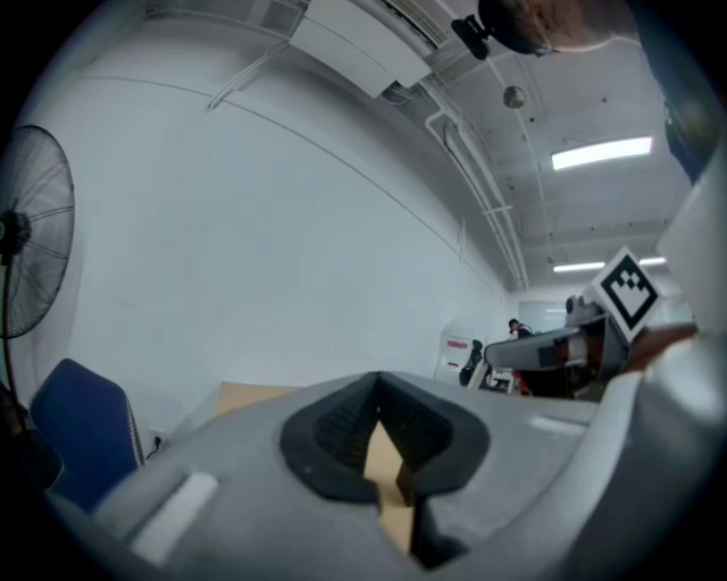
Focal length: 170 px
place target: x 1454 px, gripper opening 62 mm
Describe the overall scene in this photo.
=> This is a wide fisheye view of a white-walled indoor room with pipes and bright strip lights along the ceiling. Dark gripper fingers are in the foreground, with a fan and a blue chair at the left. On the right there is a black-and-white patterned marker, and a person is visible in the distance.
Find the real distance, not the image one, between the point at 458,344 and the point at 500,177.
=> 245 cm
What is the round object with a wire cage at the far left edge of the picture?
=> A fan
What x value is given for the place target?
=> The place target's x value is 1454 px.
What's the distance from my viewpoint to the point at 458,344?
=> 148 cm
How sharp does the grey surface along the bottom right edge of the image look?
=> It looks blurry and out of focus.
